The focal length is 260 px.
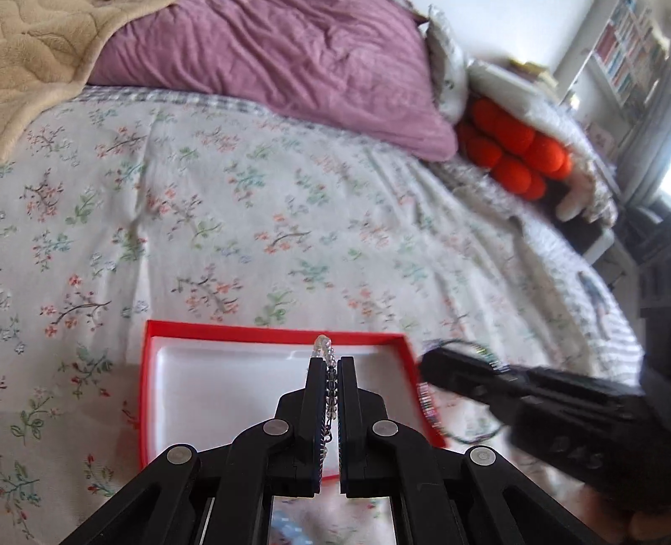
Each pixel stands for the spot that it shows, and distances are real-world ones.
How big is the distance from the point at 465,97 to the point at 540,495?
2.973 ft

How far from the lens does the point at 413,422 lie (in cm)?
19.1

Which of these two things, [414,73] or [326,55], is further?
[414,73]

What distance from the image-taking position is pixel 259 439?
2.80 inches

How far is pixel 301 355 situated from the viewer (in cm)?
19.8

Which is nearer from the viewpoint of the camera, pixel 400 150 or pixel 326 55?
pixel 326 55

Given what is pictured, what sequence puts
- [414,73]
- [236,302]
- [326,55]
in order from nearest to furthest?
[236,302], [326,55], [414,73]

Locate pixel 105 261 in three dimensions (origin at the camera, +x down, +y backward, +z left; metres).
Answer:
(-0.017, -0.201, 0.190)

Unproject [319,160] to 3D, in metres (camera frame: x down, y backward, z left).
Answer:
(-0.162, -0.386, 0.022)

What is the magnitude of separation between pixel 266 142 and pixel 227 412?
1.057 ft

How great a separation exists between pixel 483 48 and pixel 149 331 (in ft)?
4.716

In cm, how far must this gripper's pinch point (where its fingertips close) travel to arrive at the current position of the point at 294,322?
12.9

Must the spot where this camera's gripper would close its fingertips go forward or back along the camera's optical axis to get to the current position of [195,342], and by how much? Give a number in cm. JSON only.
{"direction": "forward", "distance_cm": 3.6}

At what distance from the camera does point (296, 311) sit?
263 millimetres

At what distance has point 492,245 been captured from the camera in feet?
1.526

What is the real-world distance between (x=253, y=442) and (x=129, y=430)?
0.140 metres

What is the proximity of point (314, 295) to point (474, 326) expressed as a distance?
0.205m

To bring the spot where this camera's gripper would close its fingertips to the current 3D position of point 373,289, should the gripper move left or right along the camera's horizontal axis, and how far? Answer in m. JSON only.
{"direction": "right", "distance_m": 0.039}

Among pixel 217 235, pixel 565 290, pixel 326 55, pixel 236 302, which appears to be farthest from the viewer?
pixel 326 55

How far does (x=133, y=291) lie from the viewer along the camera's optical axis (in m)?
0.199

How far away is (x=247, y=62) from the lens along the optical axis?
42.2 centimetres

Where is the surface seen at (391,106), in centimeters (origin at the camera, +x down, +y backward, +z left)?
(-37.3, -57.1, -11.9)

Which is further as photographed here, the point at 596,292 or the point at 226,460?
the point at 596,292

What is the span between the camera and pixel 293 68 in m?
0.459

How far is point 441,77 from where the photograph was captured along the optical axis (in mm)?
632

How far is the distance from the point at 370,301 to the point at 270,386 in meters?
0.154

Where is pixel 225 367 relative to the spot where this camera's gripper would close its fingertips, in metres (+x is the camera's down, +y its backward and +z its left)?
(0.017, -0.041, 0.066)
